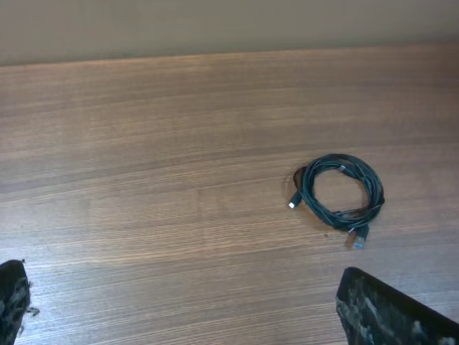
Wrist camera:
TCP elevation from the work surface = 36.4 cm.
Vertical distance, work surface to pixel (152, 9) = 9.3 cm.
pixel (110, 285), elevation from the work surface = 0.0 cm.
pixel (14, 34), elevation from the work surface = 5.9 cm.
